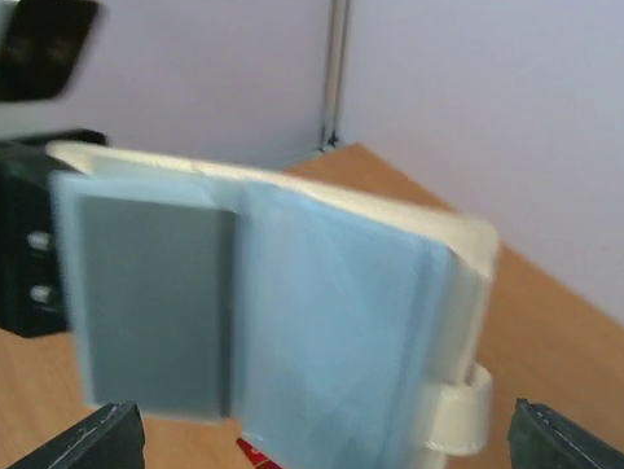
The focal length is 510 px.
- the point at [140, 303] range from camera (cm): 17.3
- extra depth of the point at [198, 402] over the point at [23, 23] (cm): 3.4
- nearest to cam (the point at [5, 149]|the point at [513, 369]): point at [5, 149]
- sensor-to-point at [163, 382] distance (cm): 18.3
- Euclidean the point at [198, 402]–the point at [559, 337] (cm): 58.3
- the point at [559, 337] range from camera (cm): 63.8
